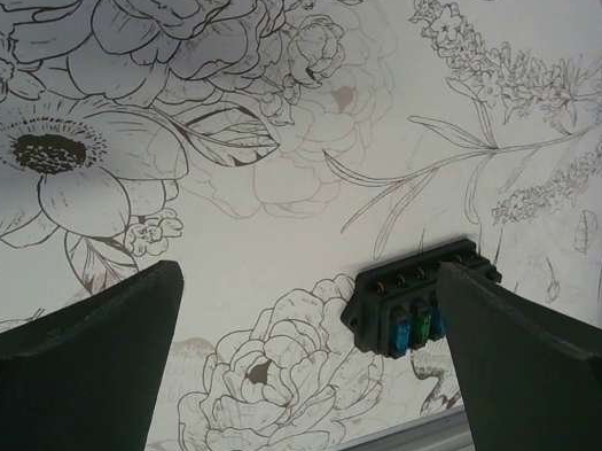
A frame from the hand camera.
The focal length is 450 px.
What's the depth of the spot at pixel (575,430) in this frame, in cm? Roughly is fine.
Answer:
about 7 cm
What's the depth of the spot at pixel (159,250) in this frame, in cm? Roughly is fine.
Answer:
about 20 cm
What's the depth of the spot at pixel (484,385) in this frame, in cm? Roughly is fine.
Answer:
about 11 cm
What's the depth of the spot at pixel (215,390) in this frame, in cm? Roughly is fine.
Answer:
about 24 cm
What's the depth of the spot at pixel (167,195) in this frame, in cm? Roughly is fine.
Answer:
about 19 cm
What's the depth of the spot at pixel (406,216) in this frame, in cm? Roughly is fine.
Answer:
about 27 cm
